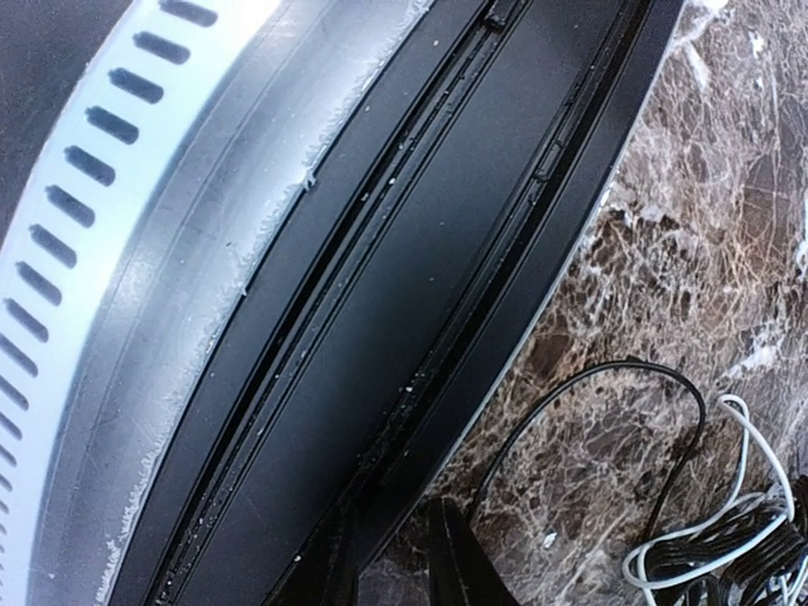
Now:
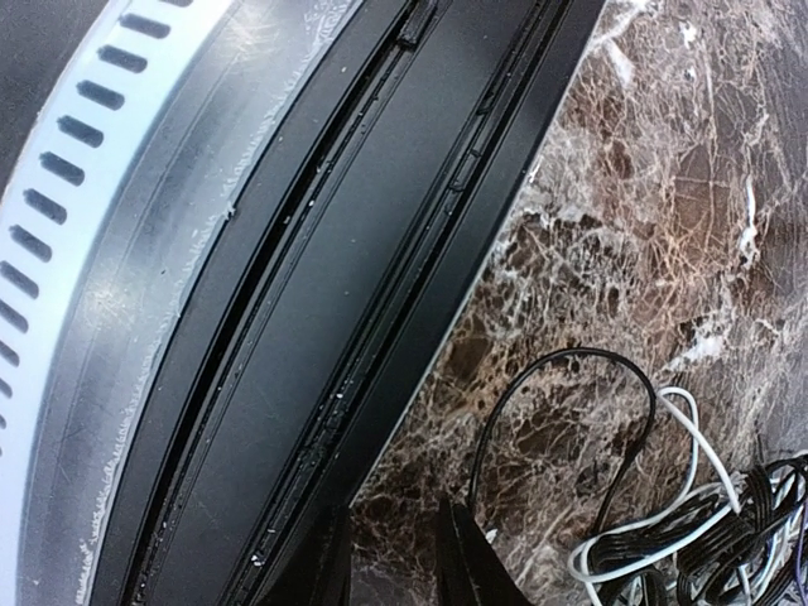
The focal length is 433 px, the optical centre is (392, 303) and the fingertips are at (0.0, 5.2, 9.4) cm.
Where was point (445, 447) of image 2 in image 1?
[517, 447]
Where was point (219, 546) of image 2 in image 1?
[262, 545]
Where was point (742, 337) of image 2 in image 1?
[793, 349]
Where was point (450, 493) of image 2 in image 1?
[516, 495]
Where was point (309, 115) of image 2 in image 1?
[399, 86]
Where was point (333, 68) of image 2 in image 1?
[426, 40]
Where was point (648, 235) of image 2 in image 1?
[719, 241]
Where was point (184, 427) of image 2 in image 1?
[236, 417]
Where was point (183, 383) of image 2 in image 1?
[240, 369]
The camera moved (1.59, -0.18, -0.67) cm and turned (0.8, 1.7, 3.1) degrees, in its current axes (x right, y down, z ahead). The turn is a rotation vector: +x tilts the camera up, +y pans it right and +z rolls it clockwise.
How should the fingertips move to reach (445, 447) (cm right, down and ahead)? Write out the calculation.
Match in image 1: (517, 447)
Lens distortion: too large to triangulate
Depth ≈ 10.6 cm
Right of the camera ≈ 1.3 cm
Down from the camera ≈ 3.7 cm
Offset = (right, down, depth) - fingertips = (1.3, 3.7, 10.6) - (0.0, 5.2, 9.4) = (1.3, -1.5, 1.2) cm
Between the fingers? no
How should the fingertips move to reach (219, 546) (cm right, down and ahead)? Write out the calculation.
Match in image 1: (262, 545)
Lens distortion: too large to triangulate
Depth ≈ 10.1 cm
Right of the camera ≈ -4.8 cm
Down from the camera ≈ 6.7 cm
Offset = (right, down, depth) - fingertips = (-4.8, 6.7, 10.1) - (0.0, 5.2, 9.4) = (-4.8, 1.5, 0.7) cm
Between the fingers? maybe
